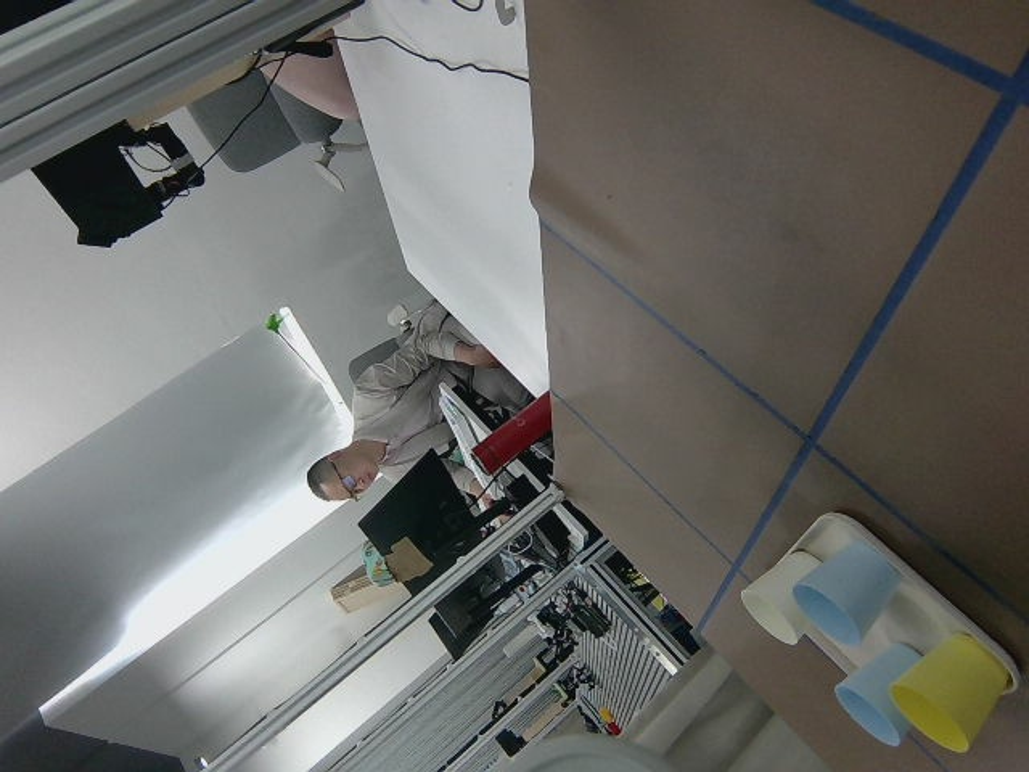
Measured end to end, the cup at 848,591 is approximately 9.6 cm.
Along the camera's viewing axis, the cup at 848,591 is 69.8 cm out.
